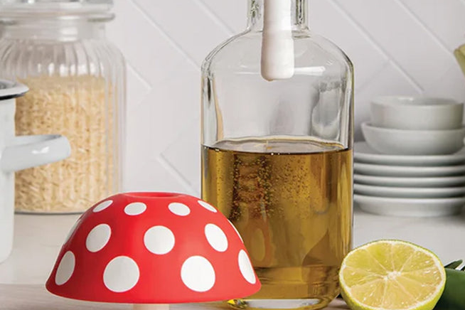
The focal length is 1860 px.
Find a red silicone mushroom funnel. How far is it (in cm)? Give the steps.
Position in the image: (153, 256)
Edges: (58, 256), (249, 256)
Apparent size = 249 − 58 = 191 px
Physical size ≈ 9.5 cm
Depth = focal length × physical size / apparent size = 1860 × 9.5 / 191 = 92.5 cm
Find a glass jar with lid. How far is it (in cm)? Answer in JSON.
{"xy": [63, 85], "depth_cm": 128.4}
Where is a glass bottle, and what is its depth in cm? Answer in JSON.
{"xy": [283, 155], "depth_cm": 99.6}
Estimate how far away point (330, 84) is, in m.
1.016
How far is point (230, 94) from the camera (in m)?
1.015
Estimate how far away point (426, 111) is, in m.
1.284
